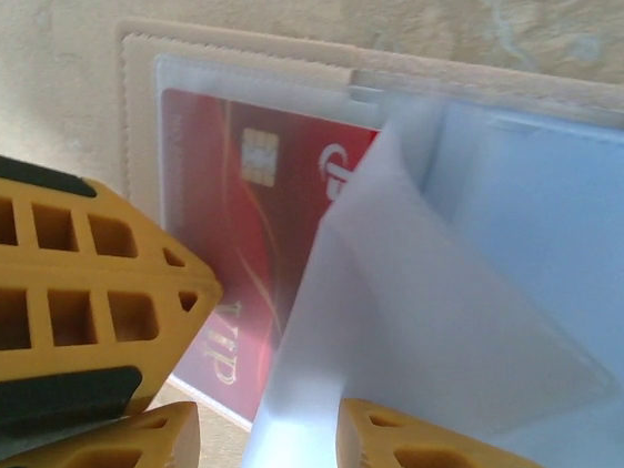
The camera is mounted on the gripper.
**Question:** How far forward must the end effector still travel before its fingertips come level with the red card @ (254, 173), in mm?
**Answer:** About 33mm, forward only.

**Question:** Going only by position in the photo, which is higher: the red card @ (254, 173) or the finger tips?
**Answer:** The red card @ (254, 173) is higher in the photo.

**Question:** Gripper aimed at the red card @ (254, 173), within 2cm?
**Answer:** No

